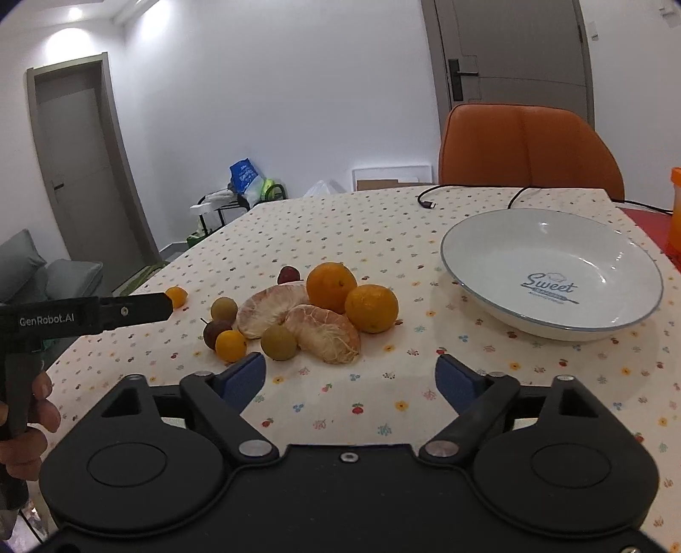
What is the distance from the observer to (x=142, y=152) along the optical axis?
7.130ft

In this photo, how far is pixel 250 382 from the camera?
115mm

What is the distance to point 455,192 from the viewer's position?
508mm

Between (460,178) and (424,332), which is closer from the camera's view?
(424,332)

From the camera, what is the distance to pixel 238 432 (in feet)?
0.20

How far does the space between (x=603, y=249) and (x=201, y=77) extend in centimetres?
240.0

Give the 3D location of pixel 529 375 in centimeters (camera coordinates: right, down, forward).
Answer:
(11.7, 6.1, 17.8)

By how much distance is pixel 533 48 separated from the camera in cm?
108.9

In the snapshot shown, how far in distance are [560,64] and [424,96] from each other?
0.80 meters

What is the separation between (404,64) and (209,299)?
164.2cm

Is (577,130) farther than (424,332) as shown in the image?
Yes

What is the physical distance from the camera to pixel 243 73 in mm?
1637

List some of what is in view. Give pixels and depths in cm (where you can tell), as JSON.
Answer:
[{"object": "empty plate", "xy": [468, 272]}, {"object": "table", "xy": [383, 238], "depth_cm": 39.0}]

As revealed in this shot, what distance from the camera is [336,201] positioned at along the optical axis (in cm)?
56.3

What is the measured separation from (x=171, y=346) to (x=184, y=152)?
7.781 ft

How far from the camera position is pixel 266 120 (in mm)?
1782

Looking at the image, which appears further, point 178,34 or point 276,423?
point 178,34

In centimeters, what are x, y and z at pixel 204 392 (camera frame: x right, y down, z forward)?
(-4.0, 3.1, 7.7)
